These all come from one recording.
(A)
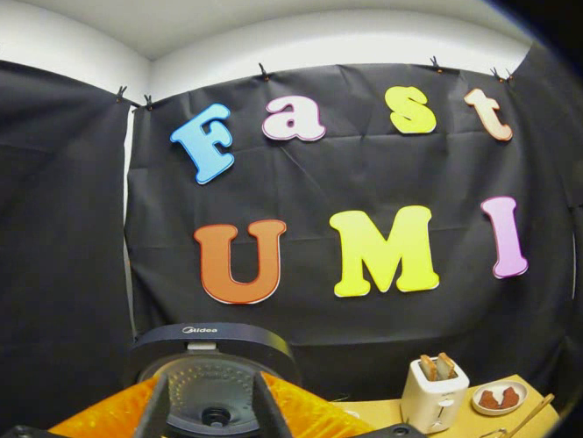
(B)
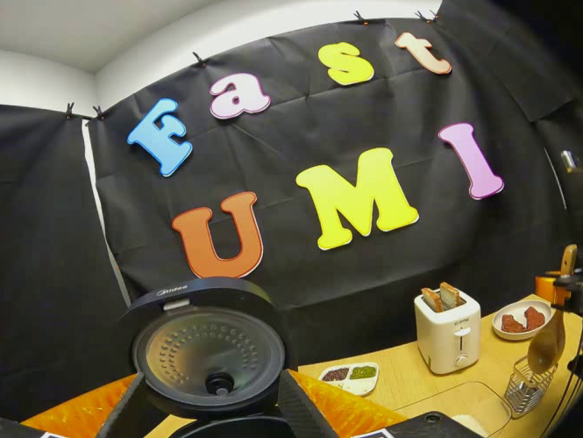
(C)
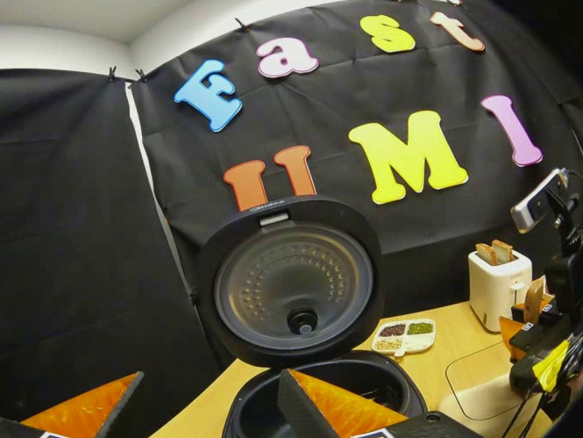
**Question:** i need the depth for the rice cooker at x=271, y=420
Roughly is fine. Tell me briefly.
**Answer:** Depth: 270 mm.

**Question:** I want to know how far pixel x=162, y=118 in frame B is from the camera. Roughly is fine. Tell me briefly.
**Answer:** 1011 mm.

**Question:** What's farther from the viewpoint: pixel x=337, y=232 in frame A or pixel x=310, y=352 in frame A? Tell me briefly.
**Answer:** pixel x=337, y=232 in frame A

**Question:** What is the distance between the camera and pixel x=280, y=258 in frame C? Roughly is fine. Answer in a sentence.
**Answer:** It's about 311 mm away.

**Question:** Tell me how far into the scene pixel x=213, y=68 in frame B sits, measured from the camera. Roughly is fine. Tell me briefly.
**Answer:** Roughly 1036 mm from the viewpoint.

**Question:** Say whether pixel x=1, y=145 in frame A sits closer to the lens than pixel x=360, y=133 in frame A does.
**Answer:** yep

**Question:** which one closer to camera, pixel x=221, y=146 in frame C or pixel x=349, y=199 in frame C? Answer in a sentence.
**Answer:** Pixel x=349, y=199 in frame C is the nearer one.

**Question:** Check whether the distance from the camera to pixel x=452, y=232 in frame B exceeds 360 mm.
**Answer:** yep

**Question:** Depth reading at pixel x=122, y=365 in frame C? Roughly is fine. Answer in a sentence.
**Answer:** The camera is 672 mm from pixel x=122, y=365 in frame C.

